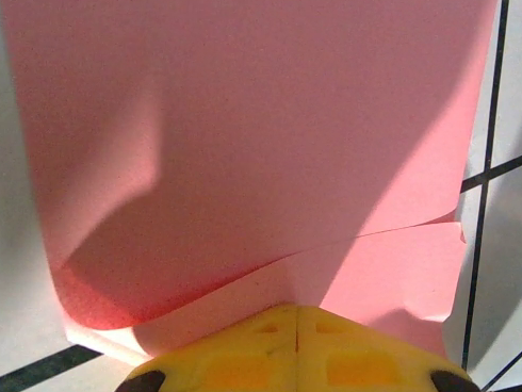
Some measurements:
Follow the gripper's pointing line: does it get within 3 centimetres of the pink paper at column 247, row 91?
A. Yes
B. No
B

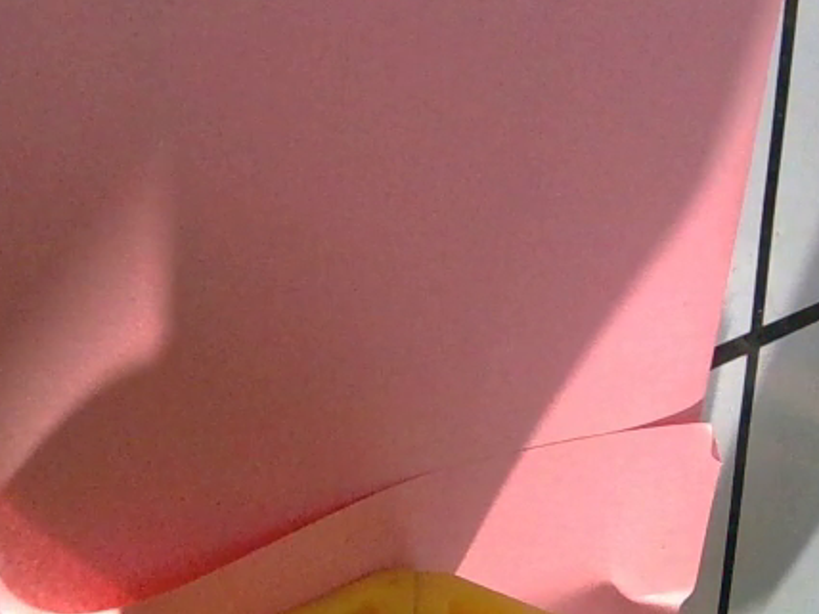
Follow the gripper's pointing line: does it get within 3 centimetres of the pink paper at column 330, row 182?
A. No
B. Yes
A

